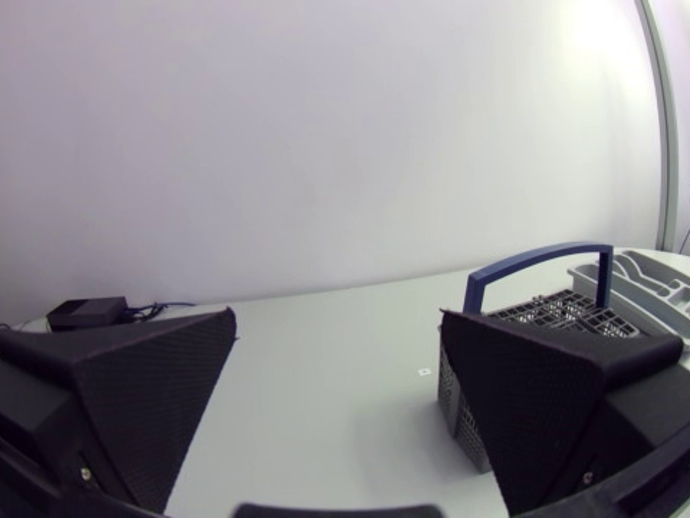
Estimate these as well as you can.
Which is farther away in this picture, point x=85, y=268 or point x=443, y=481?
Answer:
Point x=85, y=268
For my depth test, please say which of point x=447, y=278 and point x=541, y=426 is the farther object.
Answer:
Point x=447, y=278
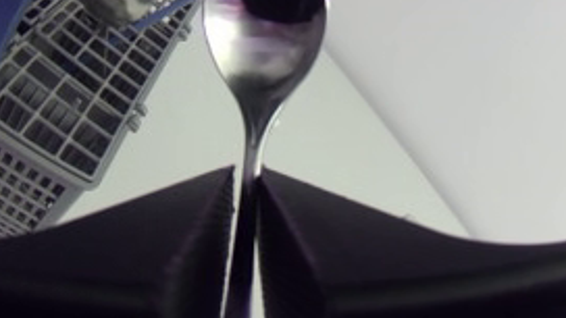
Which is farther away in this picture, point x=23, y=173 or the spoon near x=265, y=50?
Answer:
Point x=23, y=173
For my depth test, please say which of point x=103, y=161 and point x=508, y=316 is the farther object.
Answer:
Point x=103, y=161
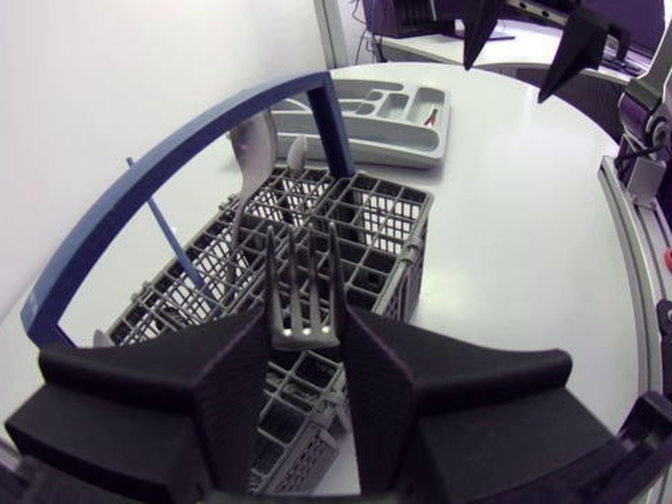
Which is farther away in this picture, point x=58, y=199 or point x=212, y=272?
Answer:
Point x=58, y=199
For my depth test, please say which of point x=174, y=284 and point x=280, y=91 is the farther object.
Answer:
Point x=174, y=284
